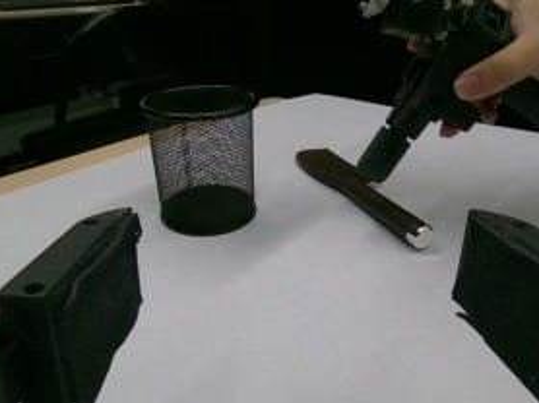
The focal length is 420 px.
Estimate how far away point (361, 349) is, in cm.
23.7
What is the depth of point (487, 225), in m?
0.094
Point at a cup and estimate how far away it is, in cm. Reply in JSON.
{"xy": [198, 115], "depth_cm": 28.4}
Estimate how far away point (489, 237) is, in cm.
9.2
